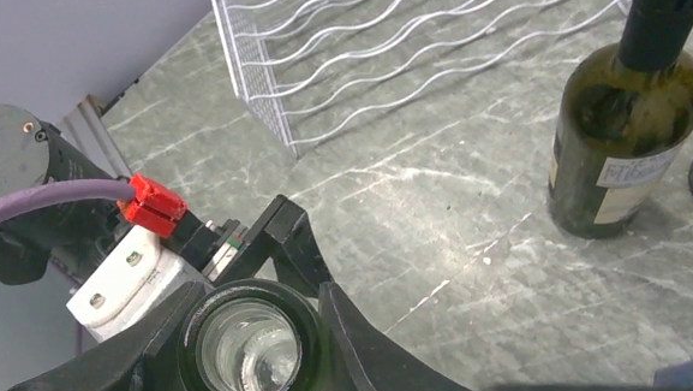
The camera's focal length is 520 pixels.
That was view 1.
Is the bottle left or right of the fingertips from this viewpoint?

Right.

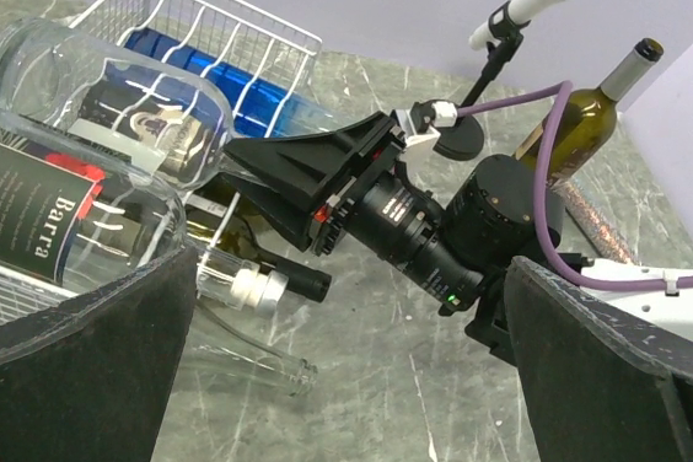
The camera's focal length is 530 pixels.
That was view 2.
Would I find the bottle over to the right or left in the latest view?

Left.

